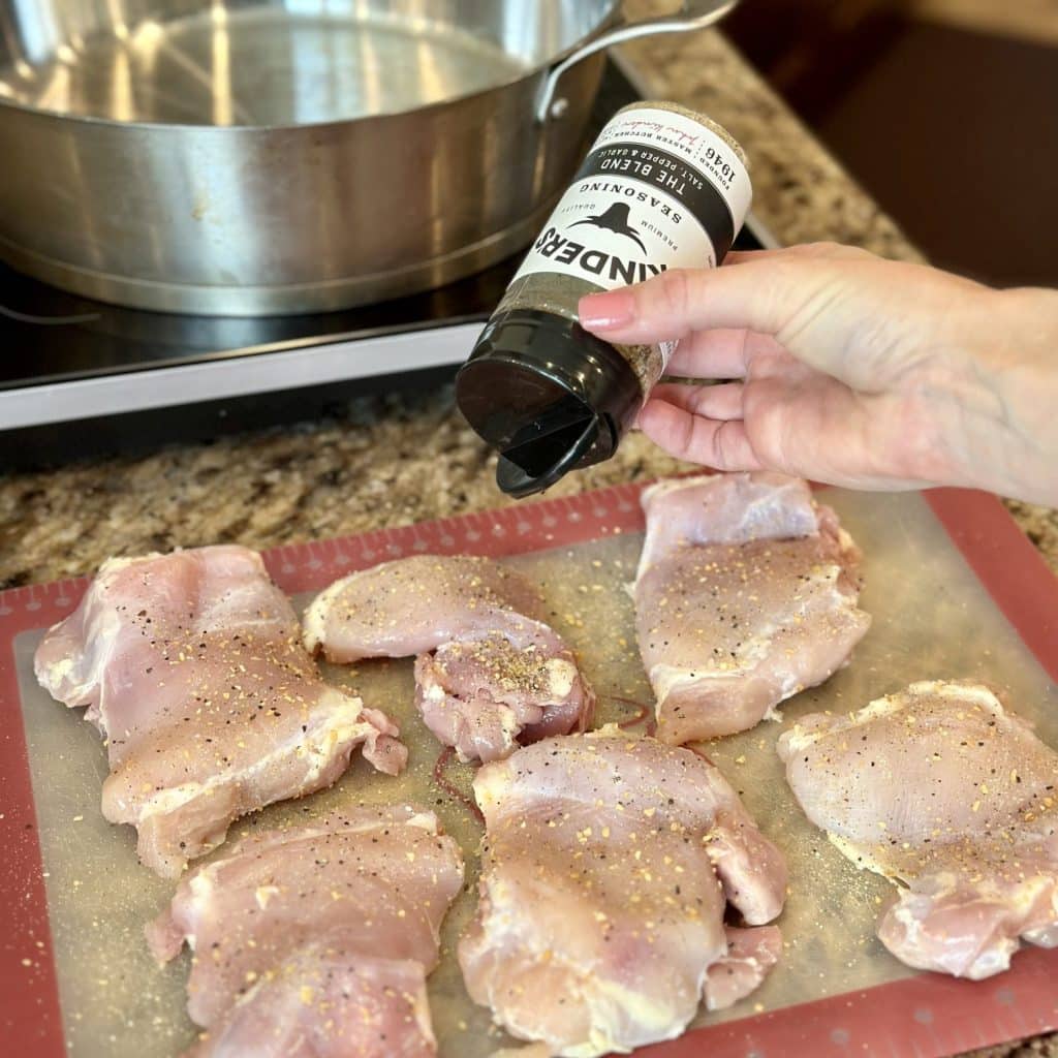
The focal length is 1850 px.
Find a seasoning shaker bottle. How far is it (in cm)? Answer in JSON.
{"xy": [589, 251], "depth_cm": 58.3}
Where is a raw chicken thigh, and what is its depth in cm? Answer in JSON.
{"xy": [204, 698], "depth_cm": 63.8}
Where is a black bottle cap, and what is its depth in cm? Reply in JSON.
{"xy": [545, 398], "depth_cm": 60.3}
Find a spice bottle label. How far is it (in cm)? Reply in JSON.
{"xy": [646, 203], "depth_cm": 58.9}
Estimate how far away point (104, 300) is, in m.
0.741
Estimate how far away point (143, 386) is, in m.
0.714
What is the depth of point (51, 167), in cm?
69.6
